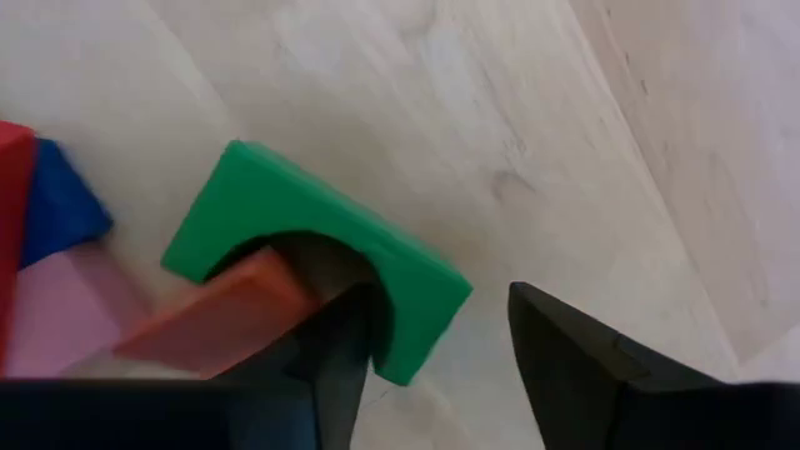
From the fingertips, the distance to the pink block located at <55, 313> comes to 92 millimeters.
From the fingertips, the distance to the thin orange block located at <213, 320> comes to 56 millimeters.
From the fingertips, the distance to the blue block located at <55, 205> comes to 92 millimeters.
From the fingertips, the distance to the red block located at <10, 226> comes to 96 millimeters.
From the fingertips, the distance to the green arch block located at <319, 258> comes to 35 millimeters.
